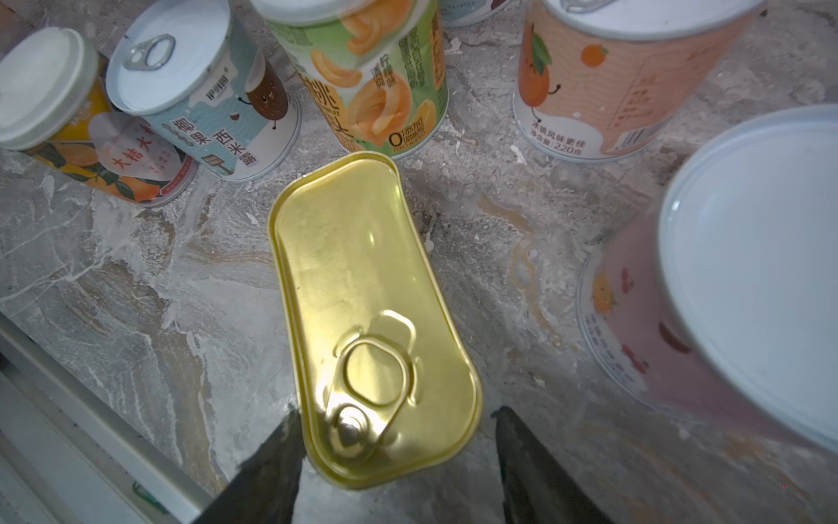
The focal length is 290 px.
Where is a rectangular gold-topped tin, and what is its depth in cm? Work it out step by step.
Position in the image: (388, 380)
Endpoints: (308, 174), (412, 471)
Apparent span = √((412 − 308)² + (471 − 174)²) = 315 px
True span ≈ 10.0 cm
Depth = focal length × true span ÷ apparent span = 290 × 10.0 ÷ 315 = 9.2 cm
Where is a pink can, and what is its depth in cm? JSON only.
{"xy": [708, 291], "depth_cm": 6.6}
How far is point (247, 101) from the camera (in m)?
0.16
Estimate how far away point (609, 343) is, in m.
0.10
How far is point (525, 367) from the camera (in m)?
0.12
